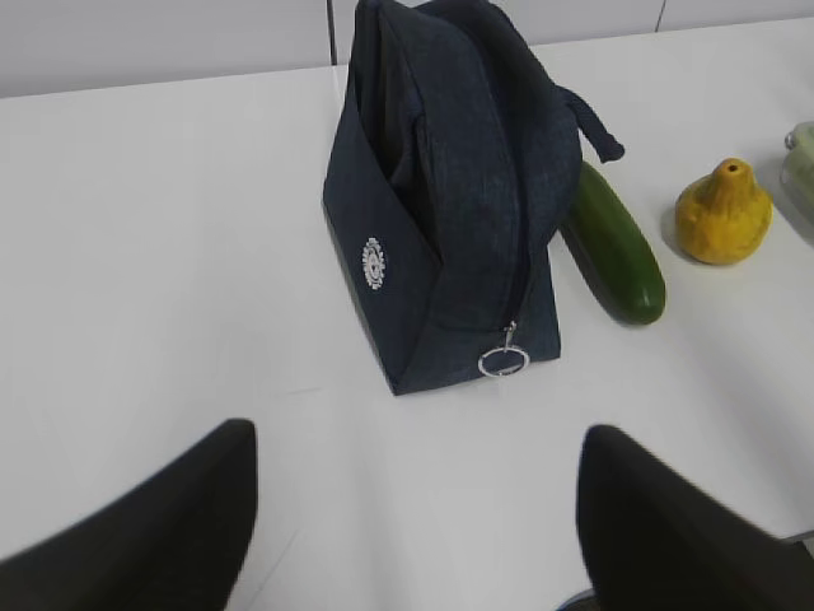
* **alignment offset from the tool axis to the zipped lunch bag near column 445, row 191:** Right by 1.4cm / up by 1.2cm
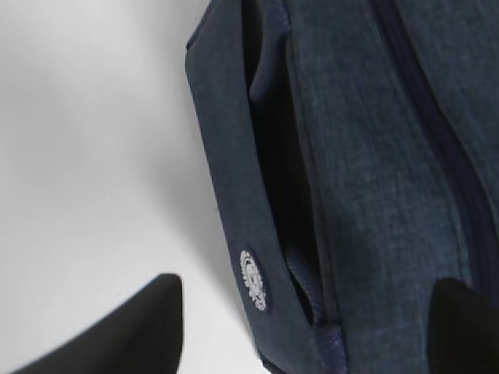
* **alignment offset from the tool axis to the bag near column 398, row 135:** Right by 2.5cm / up by 3.5cm
